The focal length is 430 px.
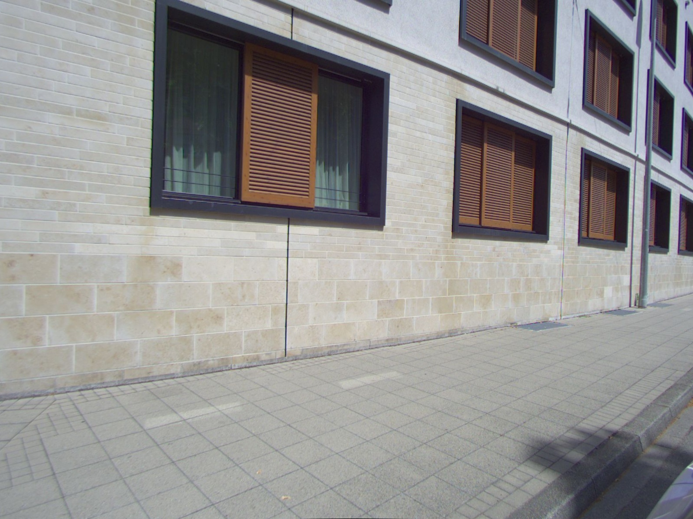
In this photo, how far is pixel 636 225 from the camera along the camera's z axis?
11757mm

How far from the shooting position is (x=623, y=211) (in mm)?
11339

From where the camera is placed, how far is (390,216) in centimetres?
609

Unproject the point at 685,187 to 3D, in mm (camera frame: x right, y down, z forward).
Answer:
(12201, -2510, 15208)

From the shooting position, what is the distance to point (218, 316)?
4.75 metres

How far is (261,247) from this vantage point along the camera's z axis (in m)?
5.05

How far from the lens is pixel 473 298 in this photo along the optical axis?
23.7ft

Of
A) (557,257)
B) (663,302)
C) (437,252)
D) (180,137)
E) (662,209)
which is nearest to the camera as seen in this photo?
(180,137)

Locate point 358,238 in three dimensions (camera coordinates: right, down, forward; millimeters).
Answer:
(170, -275, 5795)

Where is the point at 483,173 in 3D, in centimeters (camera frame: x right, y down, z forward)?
(242, -146, 755)

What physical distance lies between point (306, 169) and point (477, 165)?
3528 millimetres

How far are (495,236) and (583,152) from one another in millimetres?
3709

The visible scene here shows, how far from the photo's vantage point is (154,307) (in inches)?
173

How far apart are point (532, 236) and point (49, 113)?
301 inches

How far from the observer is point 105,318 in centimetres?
415

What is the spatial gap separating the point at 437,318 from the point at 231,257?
339cm

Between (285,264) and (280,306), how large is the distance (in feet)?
1.60

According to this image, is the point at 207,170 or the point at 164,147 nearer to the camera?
the point at 164,147

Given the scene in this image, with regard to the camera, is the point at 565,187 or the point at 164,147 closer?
the point at 164,147

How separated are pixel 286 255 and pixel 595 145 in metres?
8.36

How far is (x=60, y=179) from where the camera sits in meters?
3.95

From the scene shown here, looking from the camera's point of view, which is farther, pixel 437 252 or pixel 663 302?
pixel 663 302

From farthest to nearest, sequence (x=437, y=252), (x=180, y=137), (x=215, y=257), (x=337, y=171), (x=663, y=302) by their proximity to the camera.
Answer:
(x=663, y=302)
(x=437, y=252)
(x=337, y=171)
(x=180, y=137)
(x=215, y=257)
